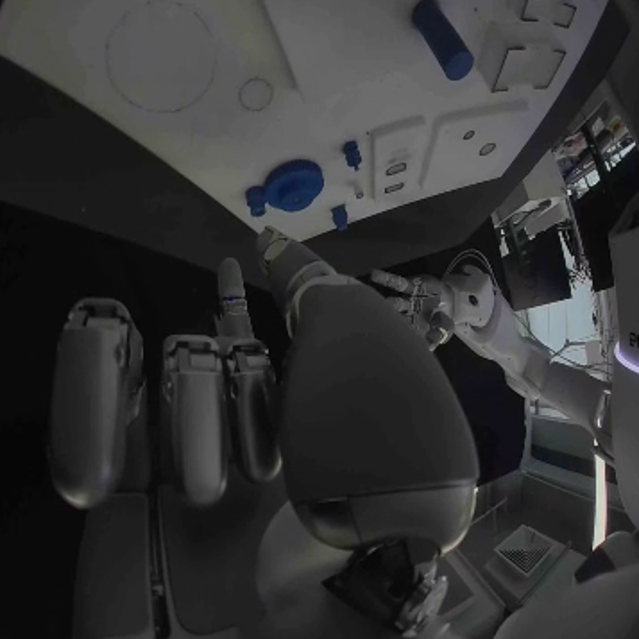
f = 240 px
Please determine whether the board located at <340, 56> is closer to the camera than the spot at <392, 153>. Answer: Yes.
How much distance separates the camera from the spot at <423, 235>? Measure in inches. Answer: Approximately 20.2 in.
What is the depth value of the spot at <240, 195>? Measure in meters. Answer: Approximately 0.224 m.
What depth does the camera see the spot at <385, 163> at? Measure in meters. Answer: Approximately 0.225 m.
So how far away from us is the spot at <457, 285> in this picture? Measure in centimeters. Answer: Approximately 39.9 cm.
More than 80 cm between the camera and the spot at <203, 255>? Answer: No.
